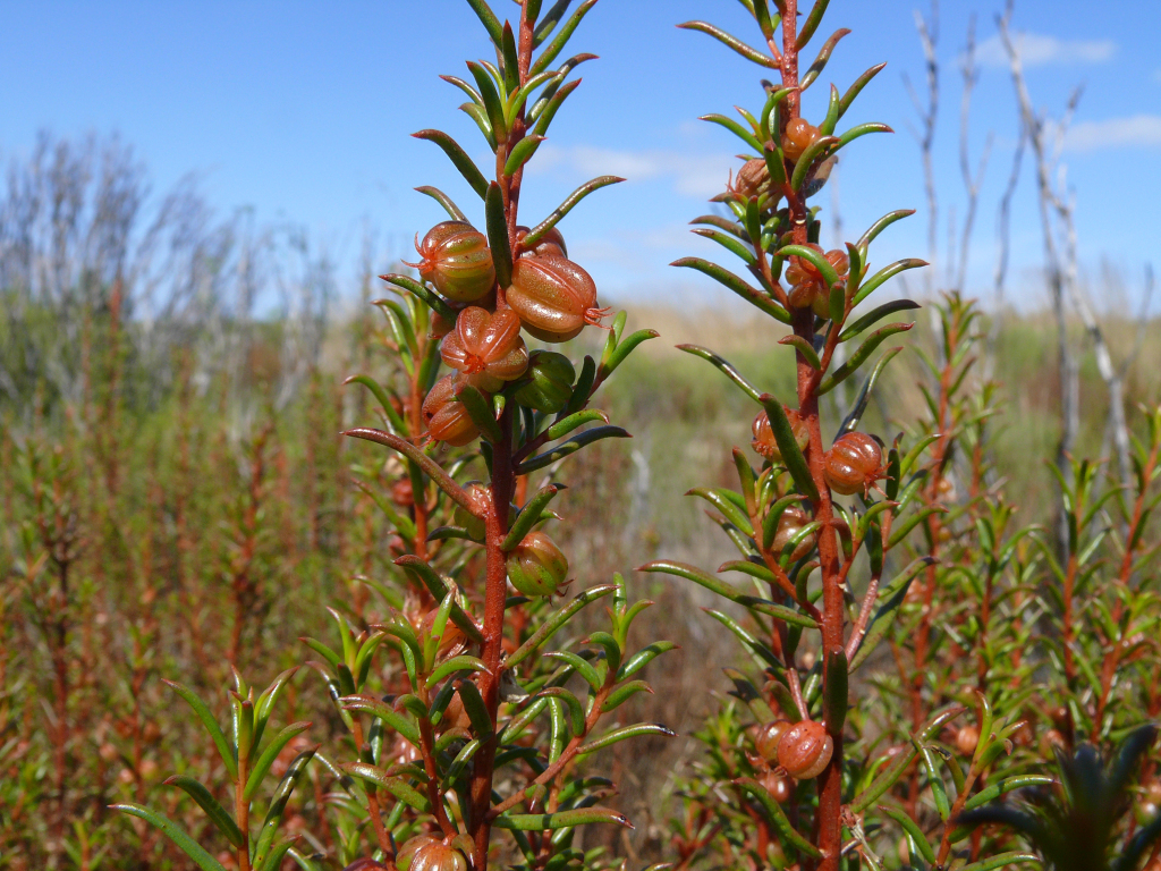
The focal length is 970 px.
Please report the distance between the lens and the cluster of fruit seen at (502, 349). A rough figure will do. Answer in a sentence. In camera coordinates, the cluster of fruit seen at (502, 349) has a depth of 6 cm.
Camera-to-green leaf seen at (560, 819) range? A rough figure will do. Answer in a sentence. The camera sees the green leaf seen at (560, 819) at a depth of 7 cm.
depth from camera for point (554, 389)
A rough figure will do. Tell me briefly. The distance from the camera to point (554, 389) is 7 cm.
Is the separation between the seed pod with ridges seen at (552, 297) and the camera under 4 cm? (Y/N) N
